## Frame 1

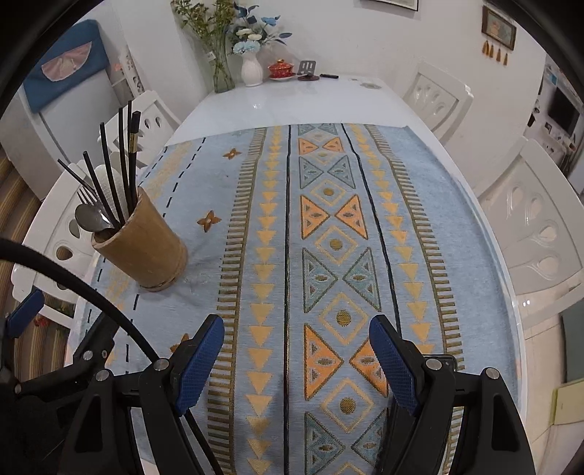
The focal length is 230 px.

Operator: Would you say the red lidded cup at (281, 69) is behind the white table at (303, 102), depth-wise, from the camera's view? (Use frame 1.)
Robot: Yes
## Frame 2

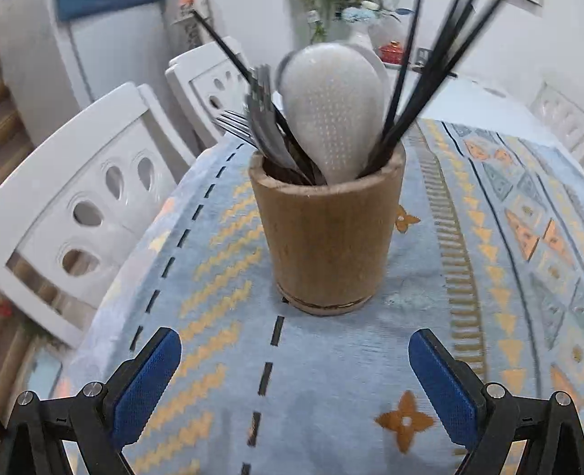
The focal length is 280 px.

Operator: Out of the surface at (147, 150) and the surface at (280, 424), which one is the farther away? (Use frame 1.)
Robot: surface at (147, 150)
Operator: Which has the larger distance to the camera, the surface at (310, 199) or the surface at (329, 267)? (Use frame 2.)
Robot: surface at (329, 267)
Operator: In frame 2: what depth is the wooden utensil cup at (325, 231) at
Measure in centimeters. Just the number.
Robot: 15.3
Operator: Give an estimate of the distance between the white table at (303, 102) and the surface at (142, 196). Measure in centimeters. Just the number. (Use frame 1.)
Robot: 60.1
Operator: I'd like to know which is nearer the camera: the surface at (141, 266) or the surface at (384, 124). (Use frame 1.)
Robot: surface at (141, 266)
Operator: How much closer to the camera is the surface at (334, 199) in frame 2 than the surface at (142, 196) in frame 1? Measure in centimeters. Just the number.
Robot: 7.7
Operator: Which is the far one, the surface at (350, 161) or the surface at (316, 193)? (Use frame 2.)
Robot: surface at (350, 161)
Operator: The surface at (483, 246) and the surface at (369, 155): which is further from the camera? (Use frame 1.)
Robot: surface at (369, 155)
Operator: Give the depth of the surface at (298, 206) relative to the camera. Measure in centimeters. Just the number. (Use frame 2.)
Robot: 14.5
